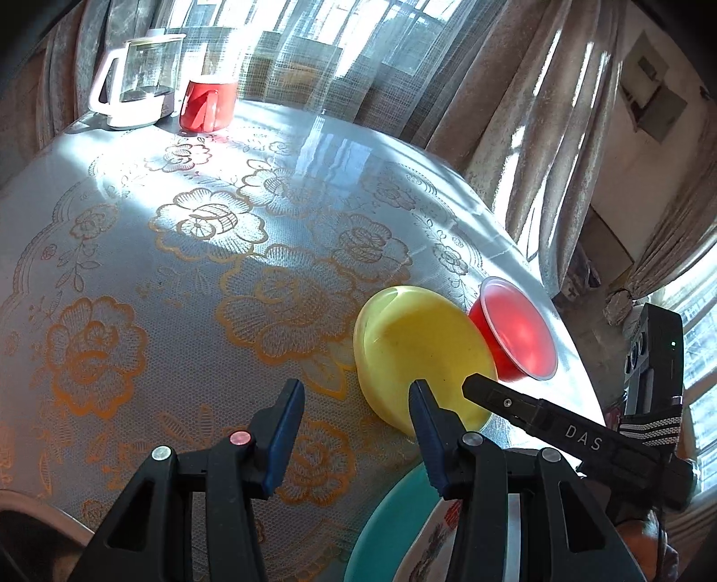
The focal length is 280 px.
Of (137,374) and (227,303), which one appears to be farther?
(227,303)

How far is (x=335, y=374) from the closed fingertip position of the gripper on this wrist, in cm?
5.6

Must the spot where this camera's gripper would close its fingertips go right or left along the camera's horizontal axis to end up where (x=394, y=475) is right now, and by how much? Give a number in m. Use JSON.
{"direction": "right", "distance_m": 0.025}

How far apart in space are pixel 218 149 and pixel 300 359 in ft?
1.023

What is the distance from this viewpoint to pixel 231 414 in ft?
0.461

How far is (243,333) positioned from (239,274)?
53 mm

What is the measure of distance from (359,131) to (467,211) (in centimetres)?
30.6

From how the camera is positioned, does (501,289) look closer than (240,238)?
No

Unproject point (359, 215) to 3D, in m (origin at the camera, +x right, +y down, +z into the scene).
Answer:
(0.003, -0.114, 0.311)

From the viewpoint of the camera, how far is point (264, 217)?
246 millimetres

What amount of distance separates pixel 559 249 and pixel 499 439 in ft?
4.236

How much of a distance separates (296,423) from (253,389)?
0.223ft

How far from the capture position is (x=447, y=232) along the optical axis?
1.252ft

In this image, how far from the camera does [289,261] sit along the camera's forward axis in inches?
8.91

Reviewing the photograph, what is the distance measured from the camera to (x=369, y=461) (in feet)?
0.514

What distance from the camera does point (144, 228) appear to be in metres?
0.182

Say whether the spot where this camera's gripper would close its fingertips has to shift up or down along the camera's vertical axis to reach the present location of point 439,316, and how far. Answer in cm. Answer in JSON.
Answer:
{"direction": "up", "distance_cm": 3.2}

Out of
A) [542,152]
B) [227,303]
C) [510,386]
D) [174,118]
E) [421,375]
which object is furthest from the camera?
[542,152]

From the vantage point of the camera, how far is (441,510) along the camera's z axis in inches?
4.17

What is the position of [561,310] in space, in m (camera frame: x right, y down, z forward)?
(1.553, -0.014, 1.668)

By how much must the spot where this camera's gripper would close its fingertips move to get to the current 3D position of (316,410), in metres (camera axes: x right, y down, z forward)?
(-0.025, 0.027, 0.034)

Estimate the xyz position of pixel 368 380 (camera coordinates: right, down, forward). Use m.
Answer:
(0.006, 0.036, 0.145)

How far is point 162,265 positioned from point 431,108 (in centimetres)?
96.9

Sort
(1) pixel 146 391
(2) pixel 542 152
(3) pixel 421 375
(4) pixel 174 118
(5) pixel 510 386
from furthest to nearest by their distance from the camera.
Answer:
(2) pixel 542 152
(4) pixel 174 118
(5) pixel 510 386
(3) pixel 421 375
(1) pixel 146 391

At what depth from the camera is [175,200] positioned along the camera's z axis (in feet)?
0.699

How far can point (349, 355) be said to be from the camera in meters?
0.198

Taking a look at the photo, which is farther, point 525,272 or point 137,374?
point 525,272
